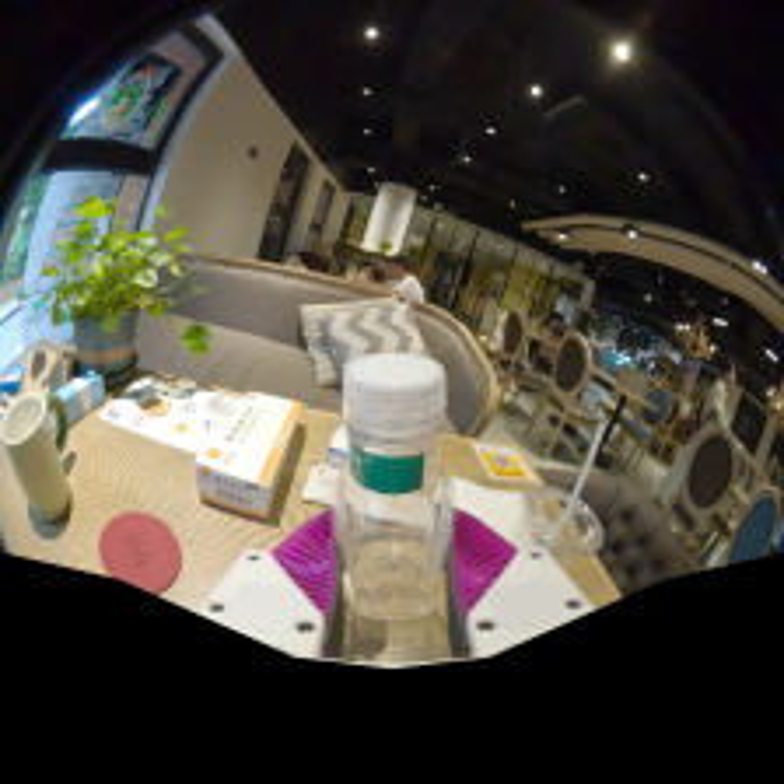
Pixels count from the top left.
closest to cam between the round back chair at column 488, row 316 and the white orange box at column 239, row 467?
the white orange box

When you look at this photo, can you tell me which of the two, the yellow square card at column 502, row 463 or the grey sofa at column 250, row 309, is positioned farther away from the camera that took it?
the grey sofa

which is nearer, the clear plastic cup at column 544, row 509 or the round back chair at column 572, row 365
the clear plastic cup

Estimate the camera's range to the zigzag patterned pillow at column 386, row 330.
~115.0 centimetres

